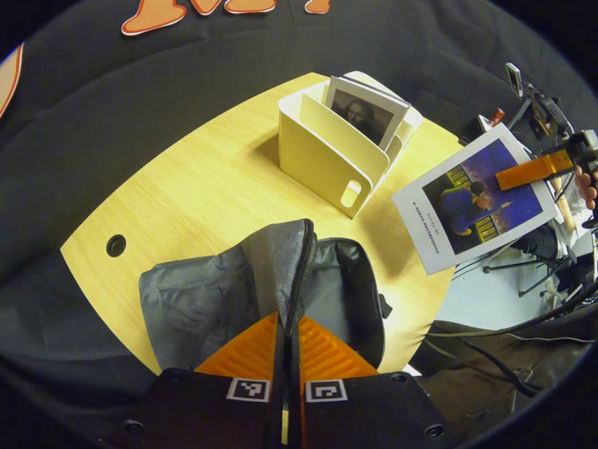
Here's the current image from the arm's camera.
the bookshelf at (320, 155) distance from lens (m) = 0.411
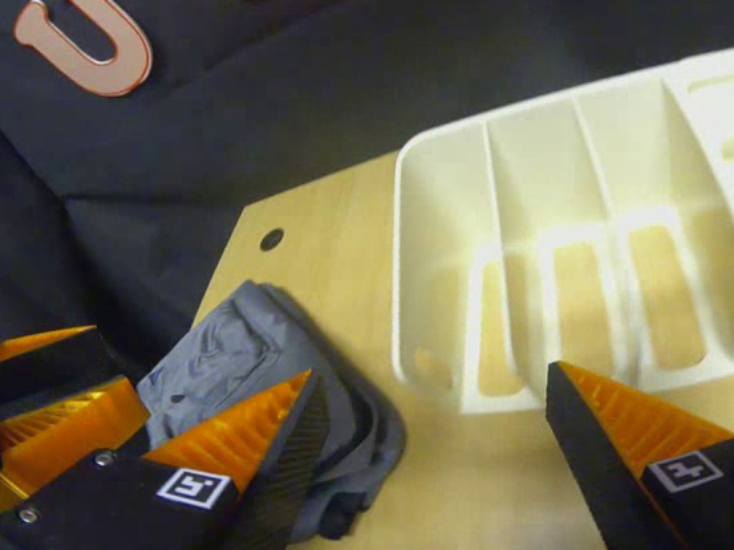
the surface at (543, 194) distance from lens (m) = 0.376
